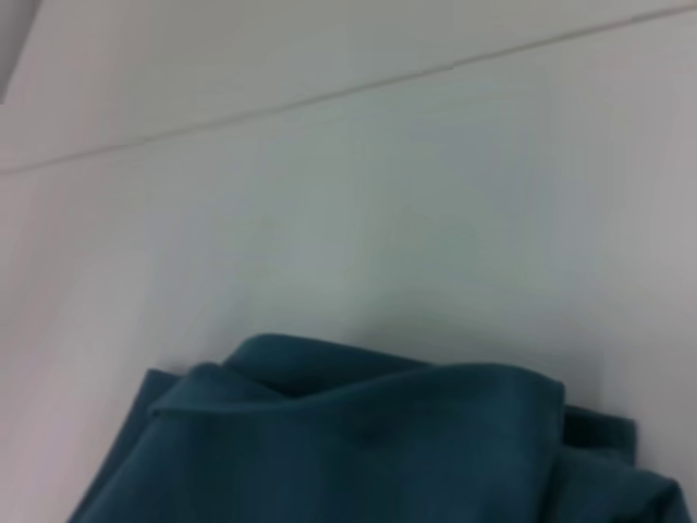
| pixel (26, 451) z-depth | 0.405 metres |
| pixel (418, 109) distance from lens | 0.334 metres |
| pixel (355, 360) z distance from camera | 0.263 metres |
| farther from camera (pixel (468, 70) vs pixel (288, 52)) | Pixel (288, 52) |
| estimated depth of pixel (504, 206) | 0.284 metres |
